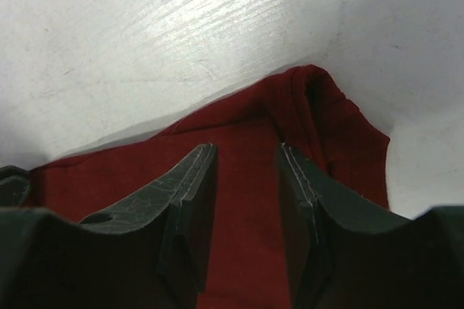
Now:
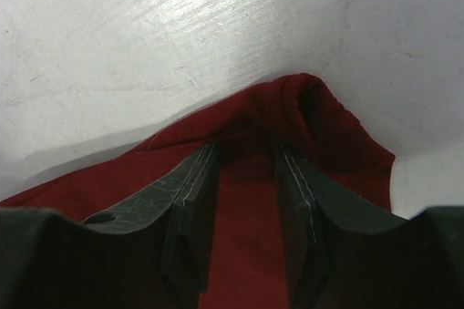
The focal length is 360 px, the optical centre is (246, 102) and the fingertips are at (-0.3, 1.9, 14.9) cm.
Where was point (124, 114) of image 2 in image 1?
[147, 103]
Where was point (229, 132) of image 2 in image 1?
[241, 117]
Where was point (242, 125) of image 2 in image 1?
[253, 110]
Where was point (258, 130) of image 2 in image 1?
[267, 115]
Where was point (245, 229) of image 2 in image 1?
[255, 207]
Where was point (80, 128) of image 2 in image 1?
[106, 118]
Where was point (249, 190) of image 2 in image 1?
[258, 171]
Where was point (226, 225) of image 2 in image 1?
[238, 204]
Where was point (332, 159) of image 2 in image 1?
[333, 139]
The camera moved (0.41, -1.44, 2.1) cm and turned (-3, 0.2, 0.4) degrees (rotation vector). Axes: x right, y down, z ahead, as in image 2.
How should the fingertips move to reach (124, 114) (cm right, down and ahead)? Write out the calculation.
In image 1: (147, 103)
Lens distortion: small
Without the rotation = (147, 103) rotated by (3, -0.2, -0.4) degrees = (145, 85)
Parallax in y = 85 - 114 = -29 px
Pixels from centre = 85 - 102 = -17 px
Depth = (focal length * move down - pixels from centre * move ahead) / parallax = (360 * (-1.44) - (-17) * 2.1) / (-29) = (-518.4 - (-35.7)) / (-29) = -482.7 / (-29) = 16.6 cm
Right of the camera = (x - centre x) * depth / focal length = (124 - 246) * 16.6 / 360 = -5.6 cm
Down from the camera = (y - centre y) * depth / focal length = (114 - 102) * 16.6 / 360 = 0.6 cm
From the fingertips = (right, down, depth) - fingertips = (-5.6, 0.6, 16.6) - (-0.3, 1.9, 14.9) = (-5.3, -1.3, 1.7) cm
Is that point where the fingertips would close? no
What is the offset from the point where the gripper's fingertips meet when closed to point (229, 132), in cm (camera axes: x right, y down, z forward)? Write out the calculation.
In image 1: (241, 117)
Lens distortion: small
Without the rotation = (241, 117) rotated by (3, -0.2, -0.4) degrees = (240, 98)
Parallax in y = 98 - 132 = -34 px
Pixels from centre = 98 - 102 = -4 px
Depth = (focal length * move down - pixels from centre * move ahead) / parallax = (360 * (-1.44) - (-4) * 2.1) / (-34) = (-518.4 - (-8.4)) / (-34) = -510 / (-34) = 15.0 cm
Right of the camera = (x - centre x) * depth / focal length = (229 - 246) * 15.0 / 360 = -0.7 cm
Down from the camera = (y - centre y) * depth / focal length = (132 - 102) * 15.0 / 360 = 1.2 cm
From the fingertips = (right, down, depth) - fingertips = (-0.7, 1.2, 15.0) - (-0.3, 1.9, 14.9) = (-0.4, -0.7, 0.1) cm
Is that point where the fingertips would close? maybe
